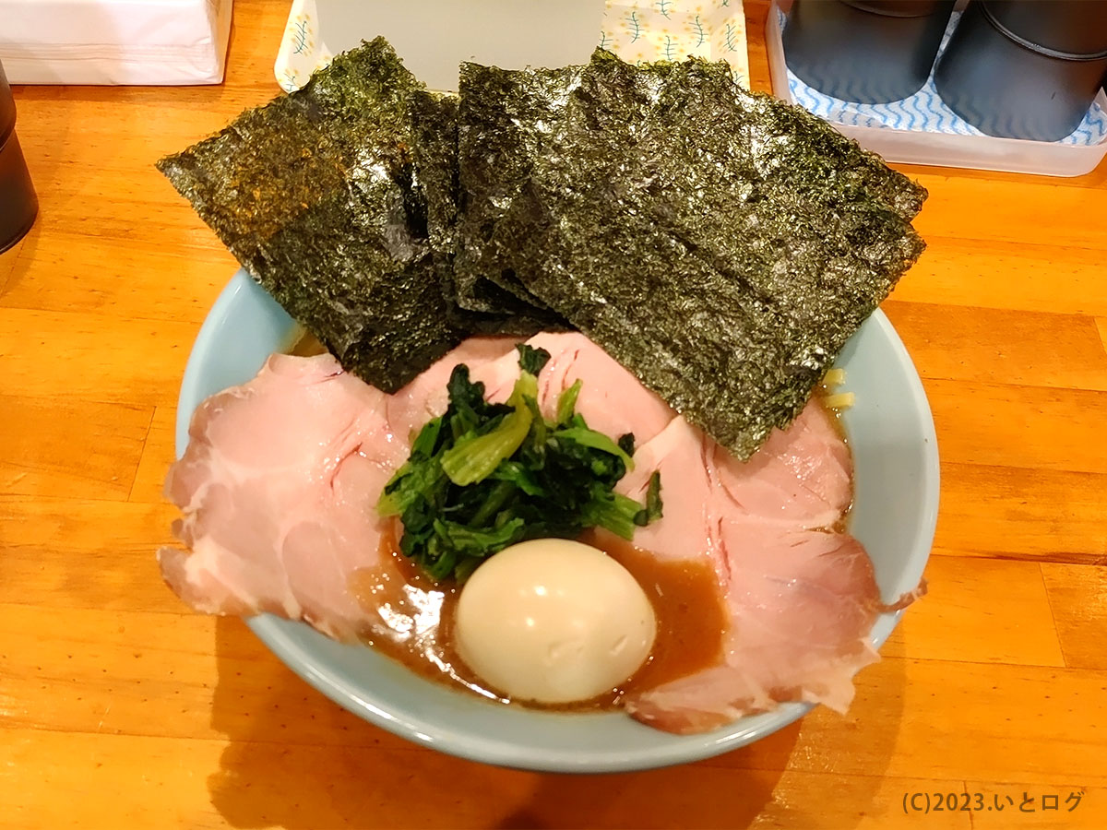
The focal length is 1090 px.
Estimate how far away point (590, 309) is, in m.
0.35
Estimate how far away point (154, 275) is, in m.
0.42
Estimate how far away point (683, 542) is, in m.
0.33
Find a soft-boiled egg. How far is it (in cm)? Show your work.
Position in the image: (553, 621)
Edge pixels: (456, 616), (655, 627)
Size in the image = sqrt((655 - 456)**2 + (627 - 616)**2) = 199 px
True size ~ 5.4 cm
Distance from the camera = focal length * true size / size in the image = 1090 * 5.4 / 199 = 29.6 cm
